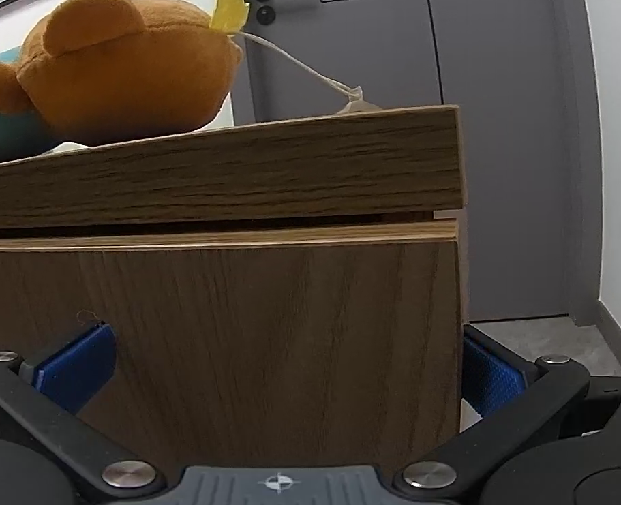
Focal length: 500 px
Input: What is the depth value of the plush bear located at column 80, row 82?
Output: approximately 7.8 in
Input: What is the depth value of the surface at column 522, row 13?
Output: approximately 44.3 in
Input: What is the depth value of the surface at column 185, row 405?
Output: approximately 5.7 in
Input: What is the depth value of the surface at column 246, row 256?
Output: approximately 4.9 in
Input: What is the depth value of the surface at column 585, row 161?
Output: approximately 44.9 in
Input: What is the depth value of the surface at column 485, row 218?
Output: approximately 51.3 in
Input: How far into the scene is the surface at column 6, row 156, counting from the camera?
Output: approximately 10.0 in
